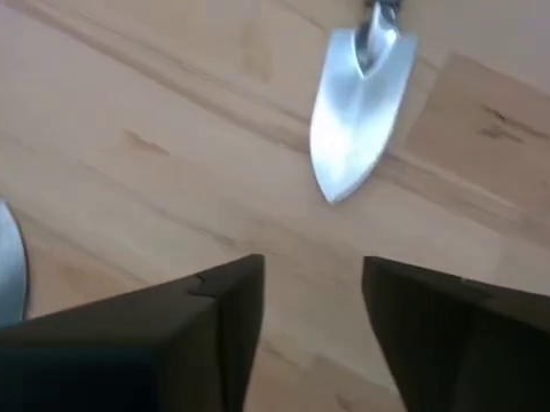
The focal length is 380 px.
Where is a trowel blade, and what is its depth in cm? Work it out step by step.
Pixel: (359, 104)
Opposite edges: (315, 105), (394, 123)
Size in pixels = sqrt((394 - 315)**2 + (123 - 105)**2) = 81 px
True size ~ 3.2 cm
Depth = focal length * true size / size in pixels = 380 * 3.2 / 81 = 15.0 cm
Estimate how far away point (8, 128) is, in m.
0.16
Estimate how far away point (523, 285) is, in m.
0.14
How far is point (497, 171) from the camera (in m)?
0.14
